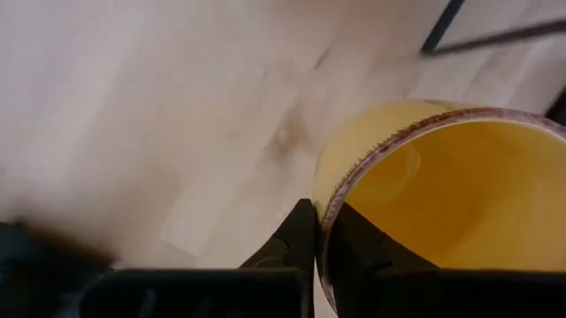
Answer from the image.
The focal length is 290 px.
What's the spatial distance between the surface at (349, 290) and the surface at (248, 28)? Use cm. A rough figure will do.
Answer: 23 cm.
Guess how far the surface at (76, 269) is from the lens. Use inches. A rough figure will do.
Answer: 10 in.
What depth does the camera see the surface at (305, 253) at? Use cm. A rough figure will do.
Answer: 6 cm.
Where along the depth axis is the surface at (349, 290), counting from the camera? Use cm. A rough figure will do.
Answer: 6 cm.
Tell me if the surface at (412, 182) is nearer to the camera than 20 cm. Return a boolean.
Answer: True
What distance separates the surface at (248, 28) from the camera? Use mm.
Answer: 242 mm.
